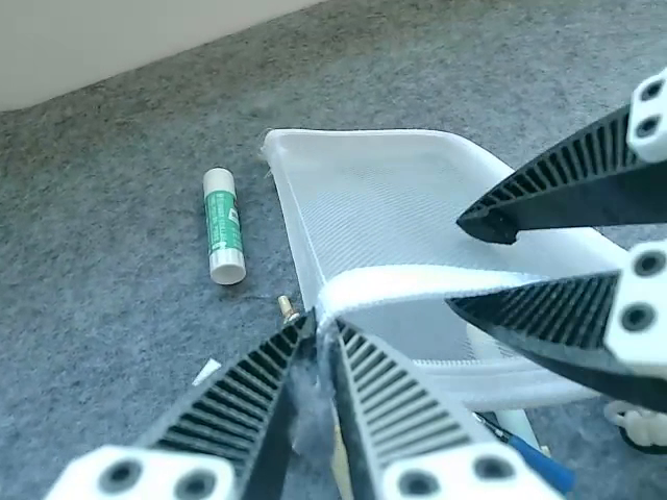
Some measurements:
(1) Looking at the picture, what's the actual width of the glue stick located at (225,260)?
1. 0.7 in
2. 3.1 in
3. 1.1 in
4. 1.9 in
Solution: 1
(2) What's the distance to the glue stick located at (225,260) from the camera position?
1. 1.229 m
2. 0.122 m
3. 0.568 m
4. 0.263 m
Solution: 4
